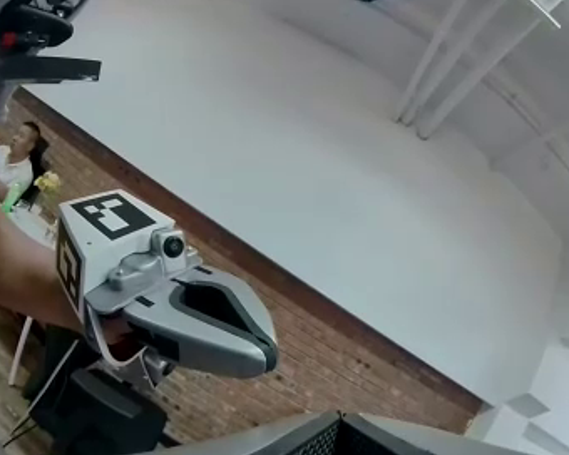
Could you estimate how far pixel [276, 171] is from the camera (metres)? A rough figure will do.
The camera is 1.6 m from pixel [276, 171].
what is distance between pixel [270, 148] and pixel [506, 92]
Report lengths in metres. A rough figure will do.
1.7 m or so.
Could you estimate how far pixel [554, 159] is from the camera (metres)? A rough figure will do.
About 1.3 m.
